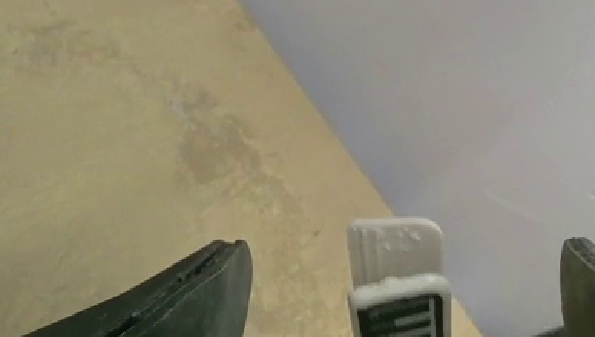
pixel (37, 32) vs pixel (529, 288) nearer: Pixel (37, 32)
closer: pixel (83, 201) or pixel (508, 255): Pixel (83, 201)
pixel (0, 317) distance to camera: 413 mm
